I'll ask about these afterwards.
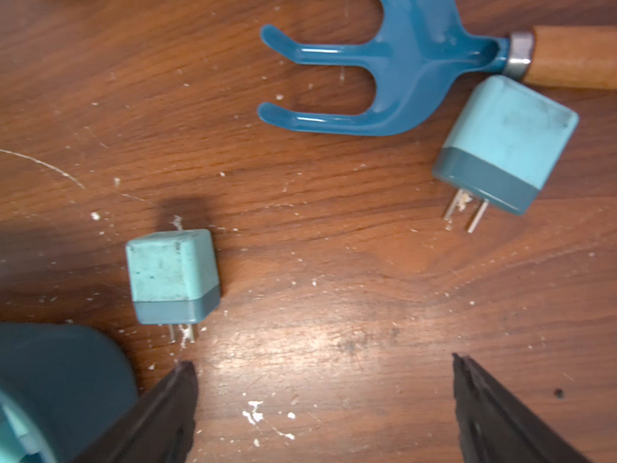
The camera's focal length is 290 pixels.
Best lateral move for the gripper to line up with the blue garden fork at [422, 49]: right.
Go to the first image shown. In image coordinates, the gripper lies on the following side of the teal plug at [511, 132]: left.
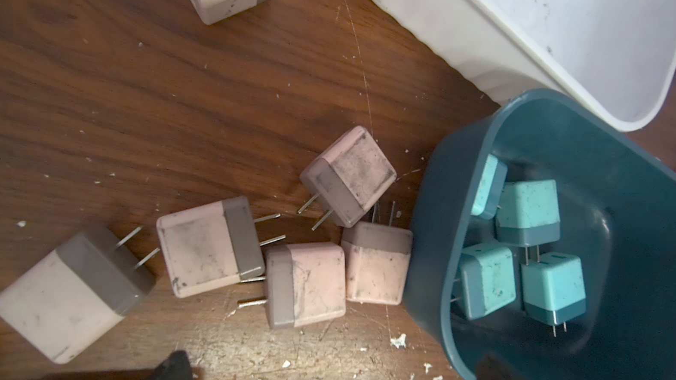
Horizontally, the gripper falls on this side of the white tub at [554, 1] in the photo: left
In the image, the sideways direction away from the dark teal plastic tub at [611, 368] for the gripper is left.
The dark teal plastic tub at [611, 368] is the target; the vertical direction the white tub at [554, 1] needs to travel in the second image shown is down.
